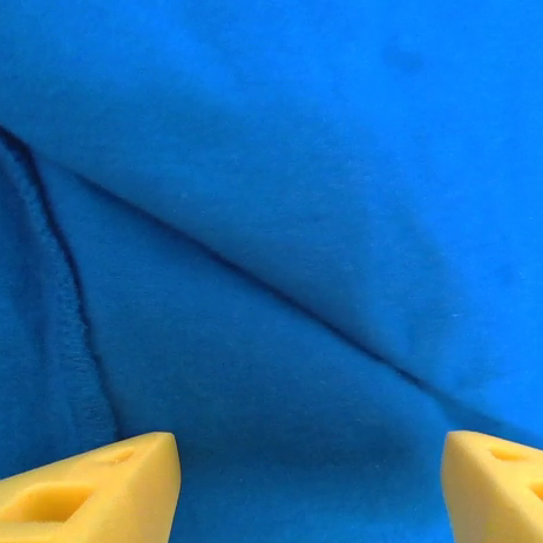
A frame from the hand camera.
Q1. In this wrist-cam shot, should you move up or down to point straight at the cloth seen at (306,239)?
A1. Up

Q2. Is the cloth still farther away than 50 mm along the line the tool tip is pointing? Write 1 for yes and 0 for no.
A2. 0

